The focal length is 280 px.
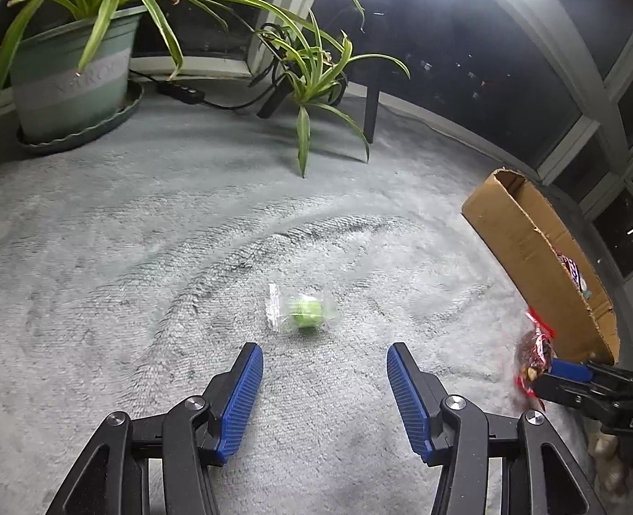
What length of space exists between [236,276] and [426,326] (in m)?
0.120

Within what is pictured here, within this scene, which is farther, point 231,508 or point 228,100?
point 228,100

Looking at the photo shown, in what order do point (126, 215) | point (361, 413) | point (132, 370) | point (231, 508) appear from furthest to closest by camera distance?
point (126, 215)
point (361, 413)
point (132, 370)
point (231, 508)

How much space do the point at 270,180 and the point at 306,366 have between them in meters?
0.136

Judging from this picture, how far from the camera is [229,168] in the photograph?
0.648ft

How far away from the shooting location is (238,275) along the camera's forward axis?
147mm

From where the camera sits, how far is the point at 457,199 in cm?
29.7

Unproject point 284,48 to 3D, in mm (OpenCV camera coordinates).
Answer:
(-25, -152, 163)

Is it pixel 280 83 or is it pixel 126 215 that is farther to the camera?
pixel 280 83

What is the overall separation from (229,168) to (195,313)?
11.8 centimetres

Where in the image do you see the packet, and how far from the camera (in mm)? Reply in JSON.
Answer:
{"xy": [534, 354], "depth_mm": 160}

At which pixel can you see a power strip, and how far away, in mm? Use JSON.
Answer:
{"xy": [180, 93], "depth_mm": 240}

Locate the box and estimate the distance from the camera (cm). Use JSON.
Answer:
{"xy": [523, 246], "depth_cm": 21.9}

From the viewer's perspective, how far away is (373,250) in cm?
19.3

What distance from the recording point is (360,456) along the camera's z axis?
0.353 feet

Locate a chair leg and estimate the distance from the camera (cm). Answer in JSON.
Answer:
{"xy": [372, 104], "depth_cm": 26.8}

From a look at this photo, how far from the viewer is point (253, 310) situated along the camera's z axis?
0.454ft

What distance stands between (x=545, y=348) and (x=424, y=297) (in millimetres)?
114

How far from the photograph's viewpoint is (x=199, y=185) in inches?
7.02

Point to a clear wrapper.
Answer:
[302, 311]

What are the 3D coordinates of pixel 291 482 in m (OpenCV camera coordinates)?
(-0.012, 0.096, 0.092)

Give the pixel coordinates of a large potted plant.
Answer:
[70,86]

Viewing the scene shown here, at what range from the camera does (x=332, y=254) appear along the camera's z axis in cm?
17.7
